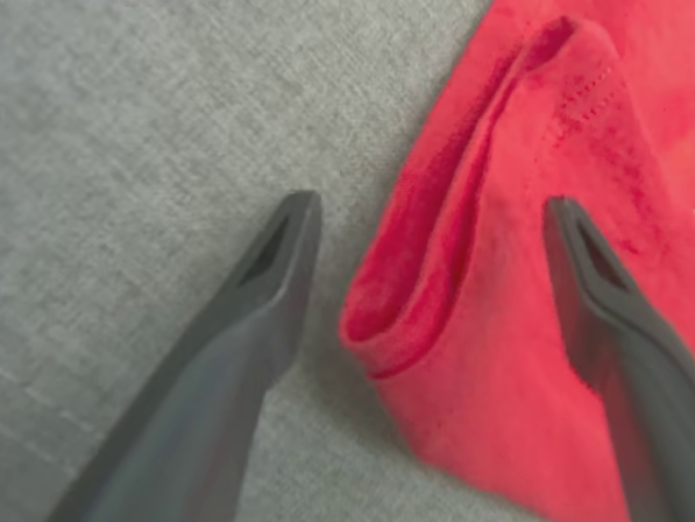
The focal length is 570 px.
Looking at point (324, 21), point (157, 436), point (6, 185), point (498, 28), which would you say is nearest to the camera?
point (157, 436)

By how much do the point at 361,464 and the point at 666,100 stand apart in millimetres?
133

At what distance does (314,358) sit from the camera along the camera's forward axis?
109mm

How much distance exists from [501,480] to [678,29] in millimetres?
142

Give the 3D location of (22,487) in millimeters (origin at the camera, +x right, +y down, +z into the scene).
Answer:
(-47, 33, 91)

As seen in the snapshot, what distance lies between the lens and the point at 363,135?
4.34 inches

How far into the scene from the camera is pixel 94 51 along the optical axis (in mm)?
90

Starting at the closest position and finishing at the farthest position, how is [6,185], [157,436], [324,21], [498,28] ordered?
[157,436], [6,185], [324,21], [498,28]

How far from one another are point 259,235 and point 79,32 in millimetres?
43

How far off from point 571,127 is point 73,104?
107 millimetres

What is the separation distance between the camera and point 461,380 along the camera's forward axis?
0.393 feet

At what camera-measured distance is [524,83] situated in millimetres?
127

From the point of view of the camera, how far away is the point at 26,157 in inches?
3.44

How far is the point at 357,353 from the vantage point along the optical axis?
4.21 inches

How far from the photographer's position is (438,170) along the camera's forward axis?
0.387 ft

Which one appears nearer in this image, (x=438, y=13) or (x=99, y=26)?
(x=99, y=26)

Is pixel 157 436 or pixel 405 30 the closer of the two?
pixel 157 436

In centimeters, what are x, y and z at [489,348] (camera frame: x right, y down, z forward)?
(3.1, 1.9, 12.2)

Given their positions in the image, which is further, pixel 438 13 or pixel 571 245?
pixel 438 13

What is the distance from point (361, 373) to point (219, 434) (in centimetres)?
4.7

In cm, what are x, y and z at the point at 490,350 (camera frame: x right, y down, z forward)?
(3.1, 1.9, 12.2)

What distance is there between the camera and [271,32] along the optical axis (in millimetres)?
102

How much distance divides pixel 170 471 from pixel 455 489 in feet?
0.253
